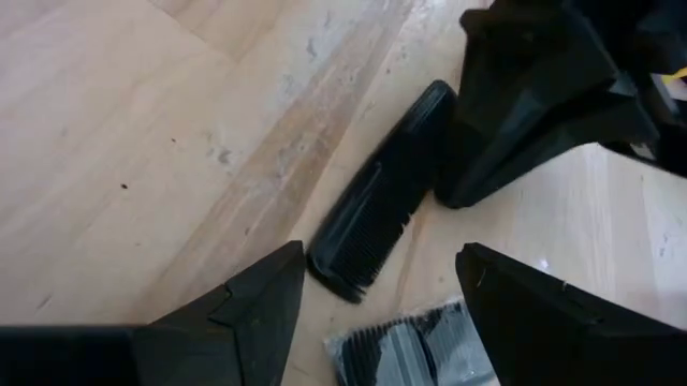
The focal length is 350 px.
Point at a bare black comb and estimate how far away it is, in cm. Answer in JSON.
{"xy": [361, 229], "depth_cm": 12.7}
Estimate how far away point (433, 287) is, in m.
0.136
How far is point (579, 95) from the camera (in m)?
0.129
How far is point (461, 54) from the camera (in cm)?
21.0
